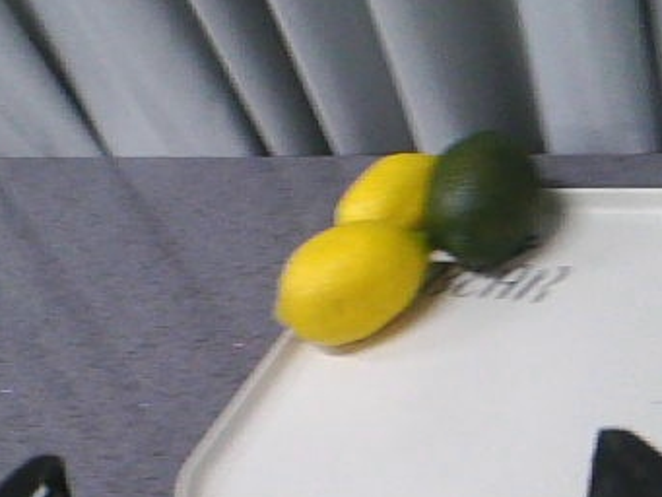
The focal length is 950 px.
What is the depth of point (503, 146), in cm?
53.7
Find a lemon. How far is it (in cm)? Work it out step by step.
Location: (356, 274)
Opposite edges: (280, 283), (420, 283)
Apparent size = 420 - 280 = 140 px
Real size ≈ 7.8 cm
Distance = focal length · real size / apparent size = 950 · 7.8 / 140 = 52.9 cm
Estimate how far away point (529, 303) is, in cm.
51.7
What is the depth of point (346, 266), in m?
0.513
